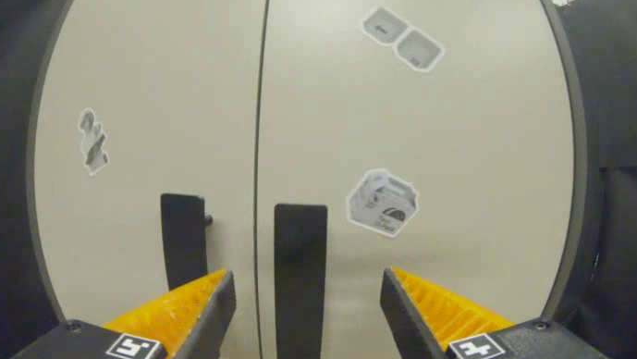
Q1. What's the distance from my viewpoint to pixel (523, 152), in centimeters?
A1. 18.5

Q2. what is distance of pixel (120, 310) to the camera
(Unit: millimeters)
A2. 211

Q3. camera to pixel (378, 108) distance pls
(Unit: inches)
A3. 7.5

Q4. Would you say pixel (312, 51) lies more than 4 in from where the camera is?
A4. Yes.

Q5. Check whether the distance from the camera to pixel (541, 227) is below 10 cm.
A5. No.

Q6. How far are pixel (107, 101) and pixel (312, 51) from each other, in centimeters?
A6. 17.7

